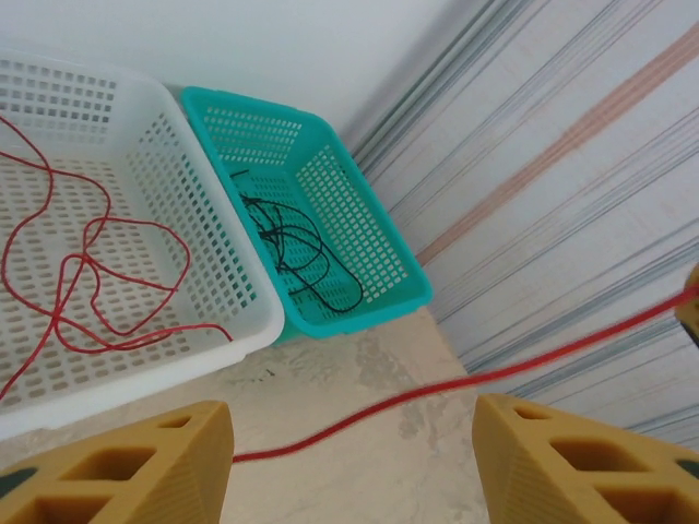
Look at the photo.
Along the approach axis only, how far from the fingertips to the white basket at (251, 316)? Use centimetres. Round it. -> Around 27cm
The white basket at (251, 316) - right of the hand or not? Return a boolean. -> False
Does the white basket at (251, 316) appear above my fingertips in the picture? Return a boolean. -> True
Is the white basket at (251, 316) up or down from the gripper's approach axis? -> Down
